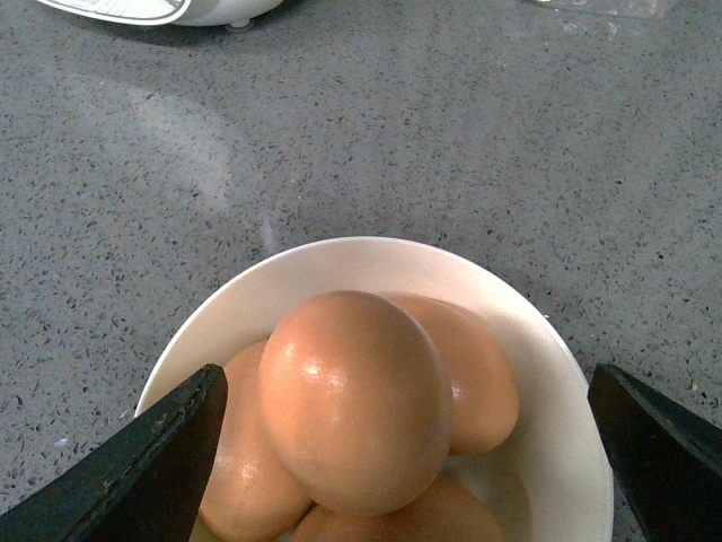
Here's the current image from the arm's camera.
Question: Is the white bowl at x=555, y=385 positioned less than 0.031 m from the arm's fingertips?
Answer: No

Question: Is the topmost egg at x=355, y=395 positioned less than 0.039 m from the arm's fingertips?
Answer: Yes

